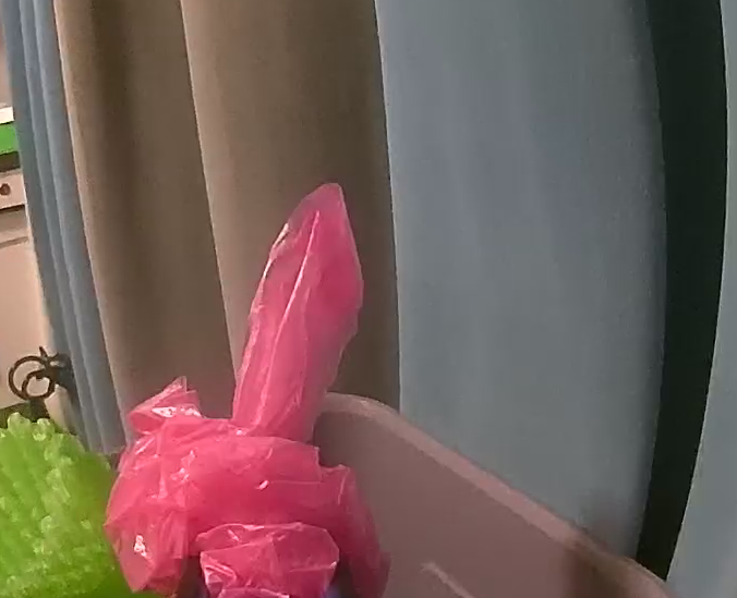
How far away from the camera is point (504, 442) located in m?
0.263

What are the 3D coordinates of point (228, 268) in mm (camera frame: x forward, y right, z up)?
(357, -74, 17)

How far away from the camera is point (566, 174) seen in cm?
20.9

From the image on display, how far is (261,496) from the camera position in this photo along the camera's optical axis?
111 millimetres

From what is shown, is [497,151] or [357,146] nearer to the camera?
[497,151]

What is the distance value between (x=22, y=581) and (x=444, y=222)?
197mm

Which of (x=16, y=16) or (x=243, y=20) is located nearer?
(x=243, y=20)

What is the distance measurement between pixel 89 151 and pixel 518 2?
0.289m

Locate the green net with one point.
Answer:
[39, 545]

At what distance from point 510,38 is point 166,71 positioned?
0.773 feet

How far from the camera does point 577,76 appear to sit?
195mm

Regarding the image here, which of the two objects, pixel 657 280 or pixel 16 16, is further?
pixel 16 16

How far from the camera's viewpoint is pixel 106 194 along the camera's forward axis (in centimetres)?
39.8

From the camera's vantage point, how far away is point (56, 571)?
0.126 metres

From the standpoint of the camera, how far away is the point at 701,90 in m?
0.182

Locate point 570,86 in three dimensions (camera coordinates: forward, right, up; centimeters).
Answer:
(19.8, 6.4, 6.8)

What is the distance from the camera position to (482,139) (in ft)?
0.769

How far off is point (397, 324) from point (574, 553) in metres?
0.150

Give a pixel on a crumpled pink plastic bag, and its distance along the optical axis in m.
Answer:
(257, 490), 0.111 m
